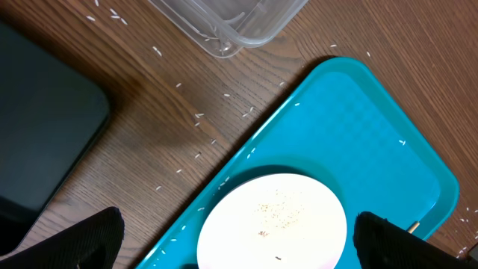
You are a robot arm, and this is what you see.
| gripper lateral delta to the tray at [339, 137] | right 12.2 centimeters |
| end effector advance needed to reach the tray | 19.5 centimeters |
